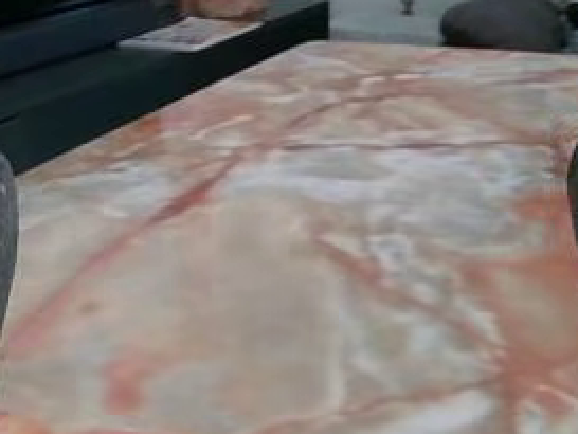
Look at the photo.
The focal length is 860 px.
1. How far into the scene is the point at (274, 170), counting from the camera?
The distance between the lens and the point at (274, 170) is 58.9 cm.
2. What depth does the camera see the point at (576, 396) at?
From the lens, the point at (576, 396) is about 34.4 cm away.
3. What is the depth value of the point at (555, 85)?
Relative to the camera, the point at (555, 85) sits at a depth of 76.4 cm.
4. Which has the lower depth value, the point at (341, 335) or the point at (176, 115)?
Between the point at (341, 335) and the point at (176, 115), the one closer to the camera is the point at (341, 335).
5. How far is the point at (145, 354) from me, looking through this camera?
Seen from the camera, the point at (145, 354) lies at a depth of 37.9 cm.
